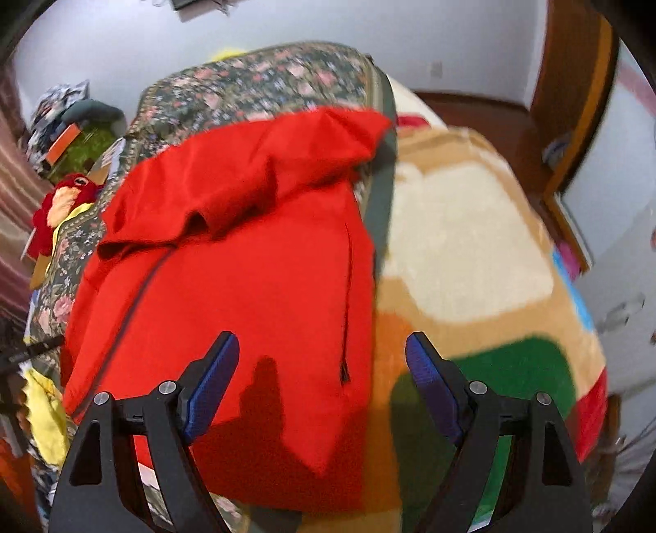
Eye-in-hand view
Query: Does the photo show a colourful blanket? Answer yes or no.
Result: Yes
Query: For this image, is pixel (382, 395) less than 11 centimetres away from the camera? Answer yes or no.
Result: No
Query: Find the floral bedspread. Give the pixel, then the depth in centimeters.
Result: (254, 82), 46.0 centimetres
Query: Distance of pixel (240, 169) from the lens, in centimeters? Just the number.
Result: 26.2
